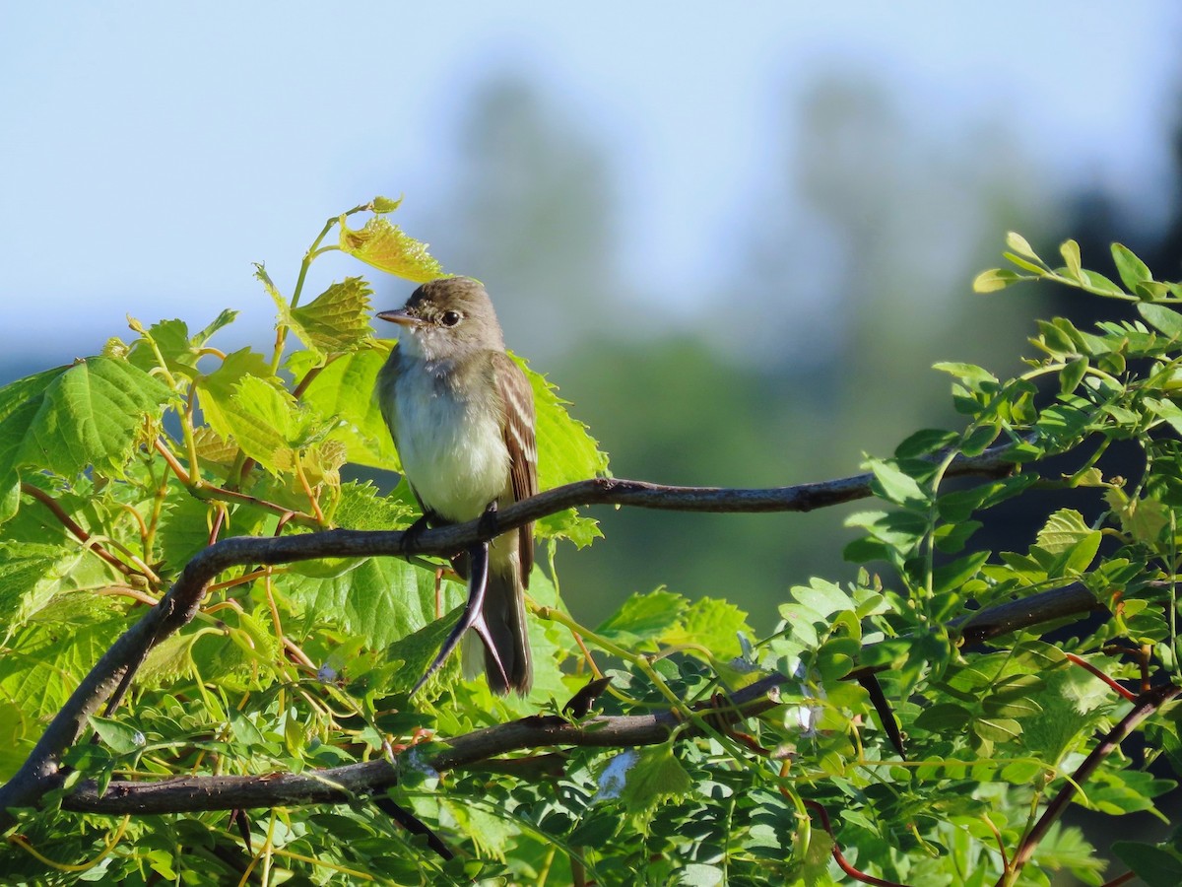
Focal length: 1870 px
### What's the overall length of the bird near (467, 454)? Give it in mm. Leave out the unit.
151

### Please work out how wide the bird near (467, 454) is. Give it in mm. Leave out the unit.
49

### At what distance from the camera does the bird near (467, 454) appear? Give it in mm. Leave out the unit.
680

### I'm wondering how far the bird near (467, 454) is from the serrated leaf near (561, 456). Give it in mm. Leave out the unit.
97

